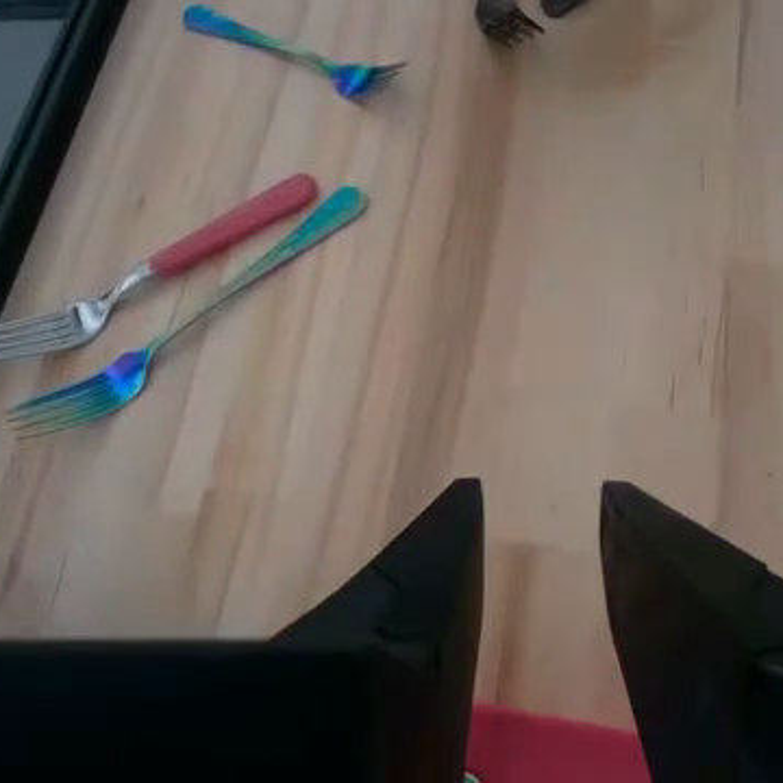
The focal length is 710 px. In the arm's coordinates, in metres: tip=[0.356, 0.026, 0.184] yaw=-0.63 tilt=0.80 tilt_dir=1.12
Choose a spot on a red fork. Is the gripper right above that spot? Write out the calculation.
Red fork: pixel (151, 275)
Where the gripper would land: (609, 643)
Gap right in the picture ≈ -0.228 m
Gap up in the picture ≈ 0.187 m
Picture right, in the arm's axes = (cos(yaw), sin(yaw)) = (cos(-0.63), sin(-0.63)) = (0.808, -0.589)
Picture up, in the arm's axes = (-sin(yaw), cos(yaw)) = (0.589, 0.808)
Move = gap right × picture right + gap up × picture up = -0.228 × (0.808, -0.589) + 0.187 × (0.589, 0.808) = (-0.074, 0.285) m
Target = tip + move = (0.356, 0.026) + (-0.074, 0.285) = (0.282, 0.311) m
Length of the move = √((-0.074)² + 0.285²) = 0.294 m
Lined up (within 0.02 m)? 0.294 ≥ 0.02, so no
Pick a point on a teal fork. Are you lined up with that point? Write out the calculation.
Teal fork: pixel (129, 375)
Where the gripper would land: (609, 643)
Gap right in the picture ≈ -0.231 m
Gap up in the picture ≈ 0.131 m
Picture right, in the arm's axes = (cos(yaw), sin(yaw)) = (cos(-0.63), sin(-0.63)) = (0.808, -0.589)
Picture up, in the arm's axes = (-sin(yaw), cos(yaw)) = (0.589, 0.808)
Move = gap right × picture right + gap up × picture up = -0.231 × (0.808, -0.589) + 0.131 × (0.589, 0.808) = (-0.109, 0.242) m
Target = tip + move = (0.356, 0.026) + (-0.109, 0.242) = (0.247, 0.268) m
Length of the move = √((-0.109)² + 0.242²) = 0.265 m
Lined up (within 0.02 m)? 0.265 ≥ 0.02, so no
